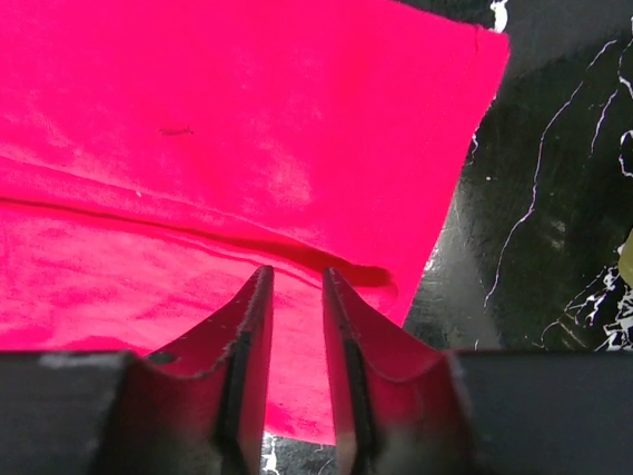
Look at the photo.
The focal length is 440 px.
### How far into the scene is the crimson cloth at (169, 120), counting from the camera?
17.1 centimeters

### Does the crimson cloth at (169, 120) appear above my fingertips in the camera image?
yes

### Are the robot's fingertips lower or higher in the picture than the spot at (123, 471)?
higher

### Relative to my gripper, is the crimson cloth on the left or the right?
left

